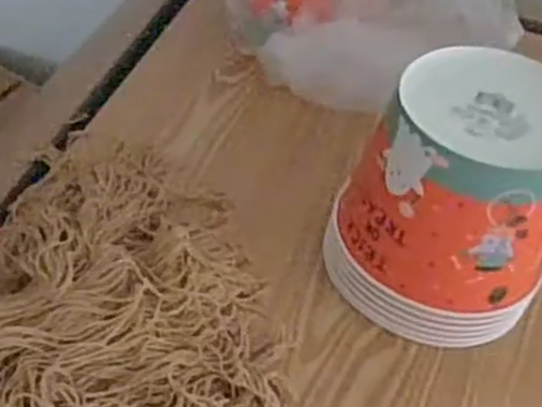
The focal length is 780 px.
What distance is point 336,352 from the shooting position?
603 millimetres

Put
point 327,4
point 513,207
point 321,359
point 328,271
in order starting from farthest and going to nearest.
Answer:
point 327,4
point 328,271
point 321,359
point 513,207

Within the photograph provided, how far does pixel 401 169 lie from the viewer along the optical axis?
55.3 centimetres

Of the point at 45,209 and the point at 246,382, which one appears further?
the point at 45,209

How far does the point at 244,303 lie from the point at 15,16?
0.948m

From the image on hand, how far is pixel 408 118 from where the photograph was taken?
0.540m

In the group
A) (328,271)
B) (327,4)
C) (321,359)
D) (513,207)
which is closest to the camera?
(513,207)

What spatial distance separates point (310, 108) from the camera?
0.782 m

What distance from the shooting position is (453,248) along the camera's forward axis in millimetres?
560

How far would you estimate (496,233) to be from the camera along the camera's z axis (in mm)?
552

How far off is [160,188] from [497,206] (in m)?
0.274

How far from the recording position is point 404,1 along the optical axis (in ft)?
2.571

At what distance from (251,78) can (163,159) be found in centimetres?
14.8

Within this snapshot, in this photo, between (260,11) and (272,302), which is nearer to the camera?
(272,302)

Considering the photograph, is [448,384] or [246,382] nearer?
[246,382]

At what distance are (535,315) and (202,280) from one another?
268 mm

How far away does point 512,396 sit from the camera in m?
0.606

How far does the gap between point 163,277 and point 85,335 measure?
0.248 ft

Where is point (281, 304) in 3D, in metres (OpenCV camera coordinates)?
(0.007, 0.080, 0.626)

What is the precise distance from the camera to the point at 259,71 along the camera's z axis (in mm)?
813

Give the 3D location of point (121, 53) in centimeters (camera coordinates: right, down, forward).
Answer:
(-16.0, -16.1, 82.6)

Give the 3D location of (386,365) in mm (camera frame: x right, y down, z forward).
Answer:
(84, 121, 602)

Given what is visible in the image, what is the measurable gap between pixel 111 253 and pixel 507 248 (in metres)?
0.275
